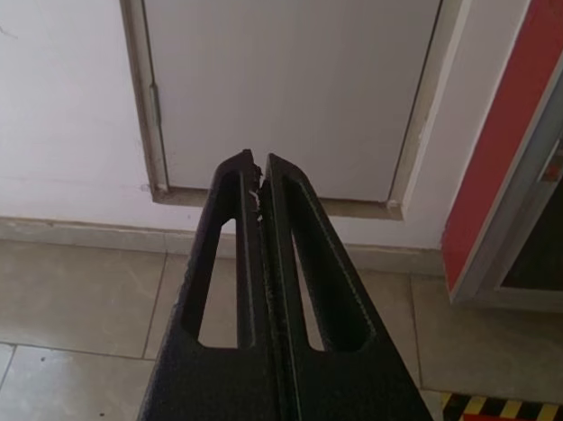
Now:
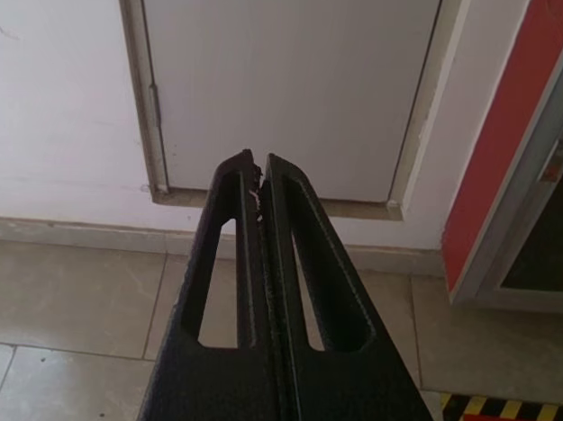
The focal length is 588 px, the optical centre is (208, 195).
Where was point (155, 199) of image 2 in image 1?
[155, 198]
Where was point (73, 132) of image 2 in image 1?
[73, 131]
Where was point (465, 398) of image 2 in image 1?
[465, 398]
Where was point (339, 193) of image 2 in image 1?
[338, 193]
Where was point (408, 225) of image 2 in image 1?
[408, 224]
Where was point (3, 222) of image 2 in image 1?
[2, 221]
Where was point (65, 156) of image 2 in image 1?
[65, 156]
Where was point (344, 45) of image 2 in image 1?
[344, 44]
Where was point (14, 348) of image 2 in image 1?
[14, 347]
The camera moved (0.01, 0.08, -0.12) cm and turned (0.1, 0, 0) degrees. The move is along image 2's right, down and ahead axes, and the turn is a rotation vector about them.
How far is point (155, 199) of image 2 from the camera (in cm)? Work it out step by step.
In image 1: (155, 198)
Lens distortion: small
Without the rotation = (155, 198) rotated by (-0.1, 0, 0) degrees = (155, 199)
Disparity in x = 155 - 155 = 0 px, too small to triangulate
Depth ≈ 136.8 cm
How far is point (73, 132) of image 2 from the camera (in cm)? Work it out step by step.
In image 1: (73, 131)
Lens distortion: small
Without the rotation = (73, 131) rotated by (-0.1, 0, 0) degrees = (73, 132)
Disparity in x = 73 - 73 = 0 px, too small to triangulate
Depth ≈ 124.5 cm
